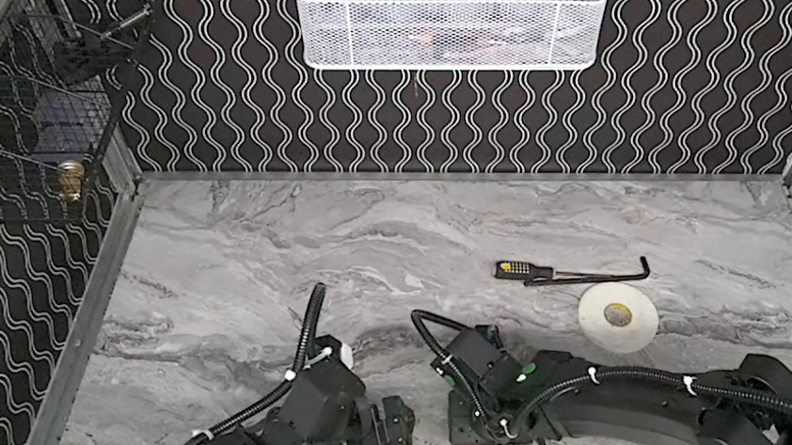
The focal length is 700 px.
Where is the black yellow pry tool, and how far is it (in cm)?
(528, 273), 106.9 cm
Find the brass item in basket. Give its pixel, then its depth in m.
(71, 172), 0.820 m
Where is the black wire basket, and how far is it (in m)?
(23, 122), 0.956 m
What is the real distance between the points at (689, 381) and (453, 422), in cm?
35.8
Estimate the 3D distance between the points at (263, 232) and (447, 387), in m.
0.519
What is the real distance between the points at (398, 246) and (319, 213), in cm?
15.1
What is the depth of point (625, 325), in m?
1.032
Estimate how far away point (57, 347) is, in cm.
104.7
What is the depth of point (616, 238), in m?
1.144
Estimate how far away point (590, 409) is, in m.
0.608
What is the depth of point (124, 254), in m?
1.129
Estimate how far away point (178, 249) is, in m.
1.131
